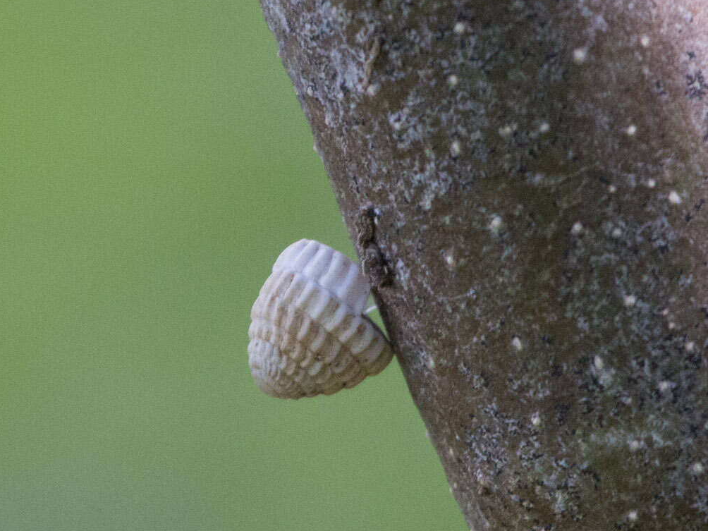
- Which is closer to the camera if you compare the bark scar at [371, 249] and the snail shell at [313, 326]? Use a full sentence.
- In the depth comparison of the bark scar at [371, 249] and the snail shell at [313, 326], the closer one is the bark scar.
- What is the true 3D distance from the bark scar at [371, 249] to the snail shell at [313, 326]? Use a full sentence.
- Measured in 3D, the distance from the bark scar at [371, 249] to the snail shell at [313, 326] is 21 millimeters.
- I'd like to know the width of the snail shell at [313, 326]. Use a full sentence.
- To grasp the snail shell at [313, 326], the gripper must open about 11 millimeters.
